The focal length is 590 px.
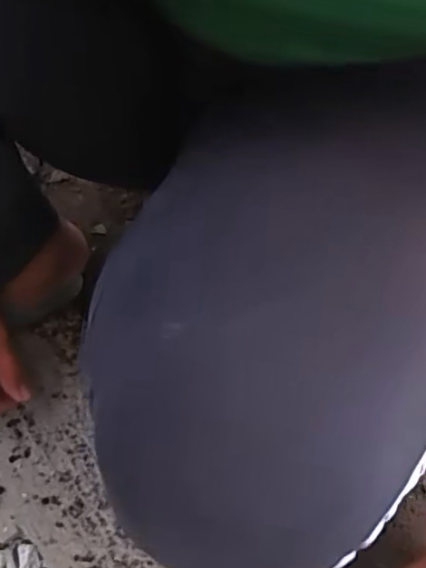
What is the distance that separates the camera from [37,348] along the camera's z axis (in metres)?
0.625

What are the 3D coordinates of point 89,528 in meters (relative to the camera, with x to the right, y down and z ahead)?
(-0.114, 0.231, 0.542)

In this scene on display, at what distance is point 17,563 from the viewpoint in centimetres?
52.6

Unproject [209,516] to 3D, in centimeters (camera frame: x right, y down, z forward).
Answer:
(-0.1, 9.9, 24.3)

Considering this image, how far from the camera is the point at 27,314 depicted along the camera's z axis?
1.938 ft

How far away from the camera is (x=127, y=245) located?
0.938 feet

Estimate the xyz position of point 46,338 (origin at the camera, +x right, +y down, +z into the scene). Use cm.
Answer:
(-17.7, 6.2, 64.0)

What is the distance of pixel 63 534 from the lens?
538 millimetres

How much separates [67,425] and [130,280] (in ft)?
1.209

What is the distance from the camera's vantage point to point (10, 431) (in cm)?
58.8

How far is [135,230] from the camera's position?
0.290 metres

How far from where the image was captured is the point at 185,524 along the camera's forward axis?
0.783 feet

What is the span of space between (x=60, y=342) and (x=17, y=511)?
175mm

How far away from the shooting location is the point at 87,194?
2.495 feet
